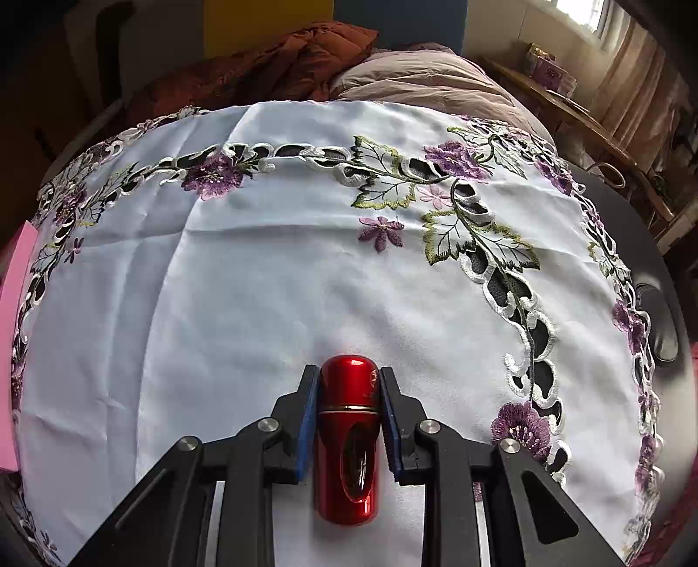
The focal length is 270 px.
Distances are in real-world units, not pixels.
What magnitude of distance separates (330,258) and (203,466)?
122mm

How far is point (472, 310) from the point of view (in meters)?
0.14

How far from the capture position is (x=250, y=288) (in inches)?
5.51

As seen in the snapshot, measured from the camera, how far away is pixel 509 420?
11.4 cm

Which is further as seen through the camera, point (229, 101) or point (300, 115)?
point (229, 101)

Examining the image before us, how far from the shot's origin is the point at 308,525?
0.295 ft

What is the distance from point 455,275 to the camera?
15.2 cm

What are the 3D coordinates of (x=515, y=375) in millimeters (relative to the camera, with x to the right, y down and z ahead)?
(94, 39, 126)

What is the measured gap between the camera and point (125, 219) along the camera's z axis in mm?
158

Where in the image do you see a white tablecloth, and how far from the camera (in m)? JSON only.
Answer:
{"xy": [262, 284], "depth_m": 0.142}

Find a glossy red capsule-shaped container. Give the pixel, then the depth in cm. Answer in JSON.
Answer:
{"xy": [347, 436], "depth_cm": 9.5}

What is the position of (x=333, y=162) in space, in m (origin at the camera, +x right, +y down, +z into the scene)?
(-0.011, -0.113, 0.190)

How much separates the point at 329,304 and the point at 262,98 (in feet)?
1.56

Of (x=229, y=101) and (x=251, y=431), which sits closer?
(x=251, y=431)

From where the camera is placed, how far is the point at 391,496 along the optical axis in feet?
0.32

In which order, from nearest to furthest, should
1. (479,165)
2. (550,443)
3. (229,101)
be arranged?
(550,443)
(479,165)
(229,101)

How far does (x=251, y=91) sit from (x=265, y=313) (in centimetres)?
49.3

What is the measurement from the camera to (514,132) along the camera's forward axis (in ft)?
0.86

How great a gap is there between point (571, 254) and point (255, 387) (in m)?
0.25
